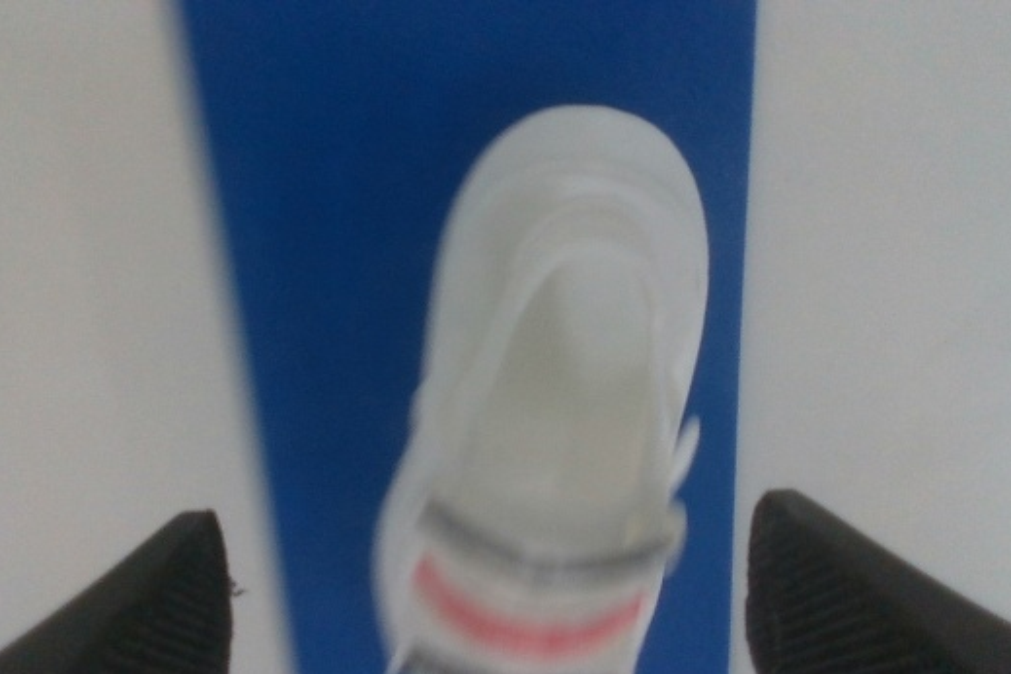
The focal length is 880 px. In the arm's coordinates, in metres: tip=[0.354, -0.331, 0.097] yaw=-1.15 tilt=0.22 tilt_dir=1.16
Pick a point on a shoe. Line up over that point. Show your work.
Shoe: at (530, 526)
Going straight down, the gripper lands at: (536, 422)
Error right in the image: about -0.001 m
Error up in the image: about -0.022 m
Image right, in the arm's axes = (cos(yaw), sin(yaw)) = (cos(-1.15), sin(-1.15)) = (0.408, -0.913)
Image up, in the arm's axes = (-sin(yaw), cos(yaw)) = (0.913, 0.408)
Move = error right * image right + error up * image up = -0.001 * (0.408, -0.913) + (-0.022) * (0.913, 0.408) = (-0.020, -0.008) m
Goal = tip + move = (0.354, -0.331) + (-0.020, -0.008) = (0.334, -0.339) m
Distance to move = sqrt((-0.020)^2 + (-0.008)^2) = 0.022 m
Lined up to begin with (within 0.02 m)? 0.022 >= 0.02, so no
